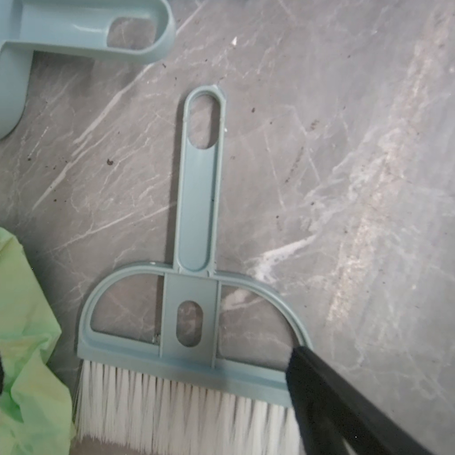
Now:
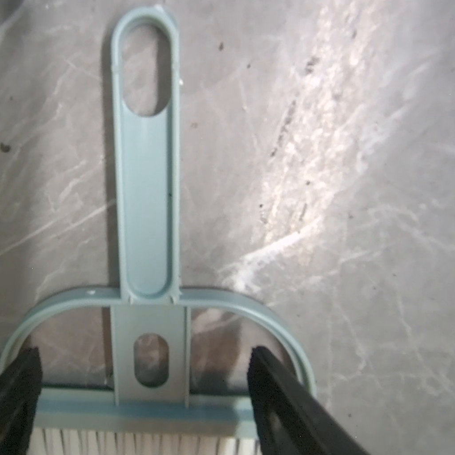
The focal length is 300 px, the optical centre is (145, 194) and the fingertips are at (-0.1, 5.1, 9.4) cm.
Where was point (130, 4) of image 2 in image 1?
[197, 83]
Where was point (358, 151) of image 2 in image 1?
[350, 185]
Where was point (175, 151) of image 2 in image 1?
[218, 173]
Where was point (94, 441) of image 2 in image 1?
[140, 382]
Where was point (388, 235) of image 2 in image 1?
[376, 249]
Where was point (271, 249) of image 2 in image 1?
[284, 250]
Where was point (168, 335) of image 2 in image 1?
[203, 304]
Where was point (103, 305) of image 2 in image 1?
[160, 273]
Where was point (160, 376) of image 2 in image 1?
[195, 340]
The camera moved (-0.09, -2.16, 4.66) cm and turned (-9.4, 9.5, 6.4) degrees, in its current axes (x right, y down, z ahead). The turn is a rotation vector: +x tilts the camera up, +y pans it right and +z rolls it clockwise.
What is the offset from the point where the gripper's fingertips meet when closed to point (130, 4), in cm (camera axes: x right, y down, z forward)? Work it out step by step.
Match in image 1: (197, 83)
Lens distortion: small
Corrected for the turn = (197, 83) rotated by (9.4, -9.5, -6.4) degrees = (132, 22)
Parallax in y = 22 - 4 = 18 px
Pixels from centre = 22 - 194 = -172 px
Depth = (focal length * move down - pixels from centre * move ahead) / parallax = (300 * (-2.16) - (-172) * 4.66) / 18 = (-648 - (-801.52)) / 18 = 153.52 / 18 = 8.5 cm
Right of the camera: about -0.4 cm
Down from the camera: about -5.1 cm
From the fingertips = (right, down, depth) - fingertips = (-0.4, -5.1, 8.5) - (-0.1, 5.1, 9.4) = (-0.3, -10.2, -0.9) cm
Would the fingertips close on that exact spot? no
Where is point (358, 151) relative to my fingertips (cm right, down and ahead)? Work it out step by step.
Match in image 1: (350, 185)
Lens distortion: small
Corrected for the turn = (350, 185) rotated by (9.4, -9.5, -6.4) degrees = (283, 119)
Parallax in x = 283 - 358 = -75 px
Pixels from centre = 283 - 145 = 138 px
Depth = (focal length * move right - pixels from centre * move ahead) / parallax = (300 * (-0.09) - 138 * 4.66) / (-75) = (-27 - 643.08) / (-75) = -670.08 / (-75) = 8.9 cm
Right of the camera = (x - centre x) * depth / focal length = (358 - 145) * 8.9 / 300 = 6.3 cm
Down from the camera = (y - centre y) * depth / focal length = (151 - 194) * 8.9 / 300 = -1.3 cm
From the fingertips = (right, down, depth) - fingertips = (6.3, -1.3, 8.9) - (-0.1, 5.1, 9.4) = (6.4, -6.4, -0.5) cm
Would the fingertips close on that exact spot? no
